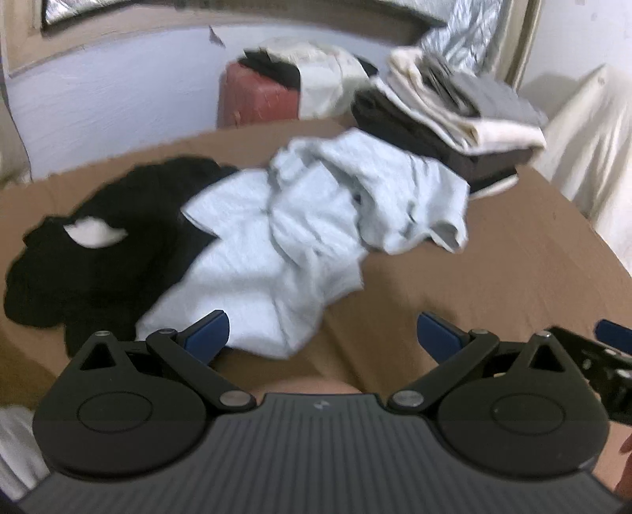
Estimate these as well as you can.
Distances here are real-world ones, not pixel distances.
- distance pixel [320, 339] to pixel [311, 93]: 21.2 in.
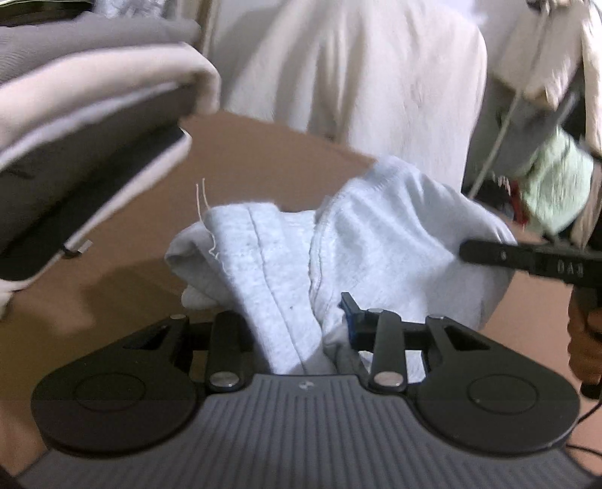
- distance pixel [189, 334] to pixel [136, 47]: 9.8 in.
